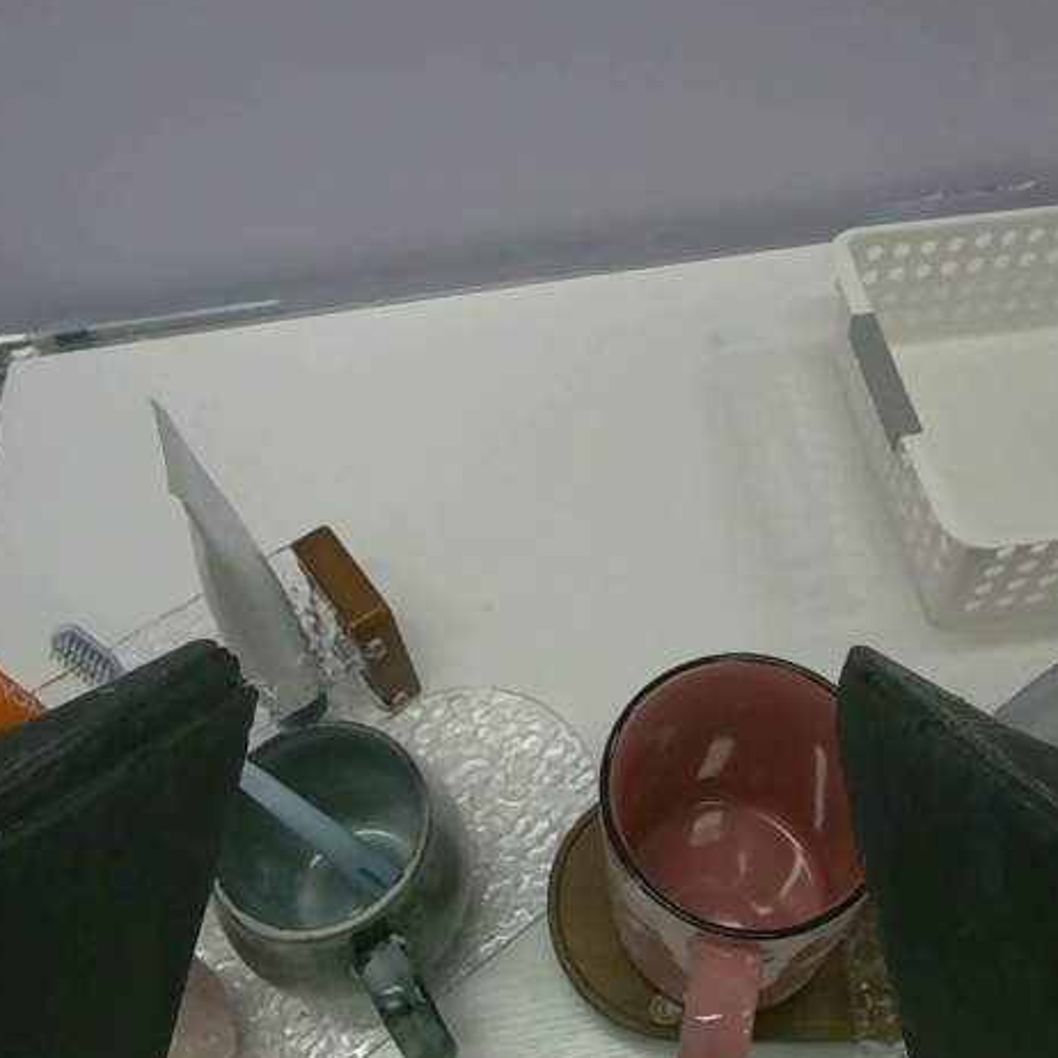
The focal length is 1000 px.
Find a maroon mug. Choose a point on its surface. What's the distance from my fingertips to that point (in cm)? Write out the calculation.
Where the fingertips would meet: at (535, 659), depth: about 14.9 cm
Maroon mug: at (727, 814), depth: about 38.0 cm
Forward = object depth - fingertip depth = 38.0 - 14.9 = 23.1 cm
Right of the fingertips: about 6.6 cm
Down from the fingertips: about 8.5 cm
Total distance = sqrt(forward^2 + right^2 + down^2) = sqrt(23.1^2 + 6.6^2 + 8.5^2) = 25.5 cm
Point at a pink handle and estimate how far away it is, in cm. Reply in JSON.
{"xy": [727, 962], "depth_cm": 26.8}
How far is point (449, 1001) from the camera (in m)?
0.394
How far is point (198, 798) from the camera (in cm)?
13.0
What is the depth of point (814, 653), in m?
0.474
